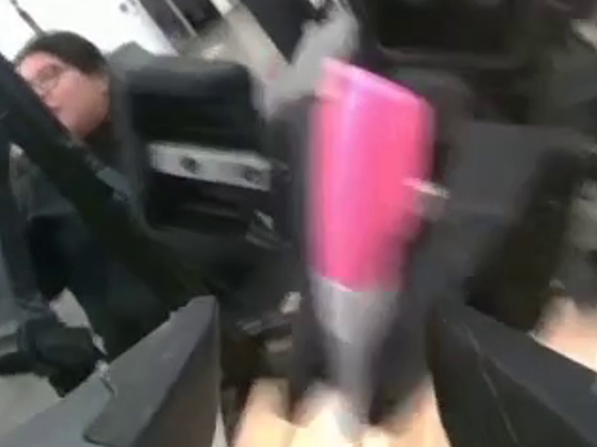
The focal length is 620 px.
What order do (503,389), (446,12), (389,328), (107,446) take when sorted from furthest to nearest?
(446,12) → (389,328) → (503,389) → (107,446)

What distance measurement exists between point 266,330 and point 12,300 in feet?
0.971

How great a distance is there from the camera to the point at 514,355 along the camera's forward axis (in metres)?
0.083

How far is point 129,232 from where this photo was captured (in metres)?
0.522

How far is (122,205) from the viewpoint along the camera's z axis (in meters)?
0.509

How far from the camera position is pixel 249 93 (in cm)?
18.5

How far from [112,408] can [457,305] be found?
0.196 ft

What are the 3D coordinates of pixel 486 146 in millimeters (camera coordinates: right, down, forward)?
(45, -18, 150)

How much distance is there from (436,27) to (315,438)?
0.404 metres

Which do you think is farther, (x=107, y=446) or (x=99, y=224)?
(x=99, y=224)

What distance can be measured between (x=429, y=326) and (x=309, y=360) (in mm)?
28

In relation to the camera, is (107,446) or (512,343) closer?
(107,446)

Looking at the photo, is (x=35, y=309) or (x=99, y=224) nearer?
(x=99, y=224)

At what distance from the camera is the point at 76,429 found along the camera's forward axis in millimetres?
62

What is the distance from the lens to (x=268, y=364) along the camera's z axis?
0.602 metres

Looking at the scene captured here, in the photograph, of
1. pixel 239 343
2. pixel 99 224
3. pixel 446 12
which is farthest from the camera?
pixel 239 343

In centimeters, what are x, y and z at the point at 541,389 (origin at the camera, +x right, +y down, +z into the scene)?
(2.8, 1.9, 7.3)

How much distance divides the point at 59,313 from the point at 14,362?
0.242 feet

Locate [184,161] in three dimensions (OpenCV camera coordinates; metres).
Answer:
(-0.037, -0.020, 0.196)

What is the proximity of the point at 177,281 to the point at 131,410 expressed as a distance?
1.626ft

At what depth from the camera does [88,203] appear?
1.664 ft

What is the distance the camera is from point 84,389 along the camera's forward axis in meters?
0.072

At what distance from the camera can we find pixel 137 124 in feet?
0.654
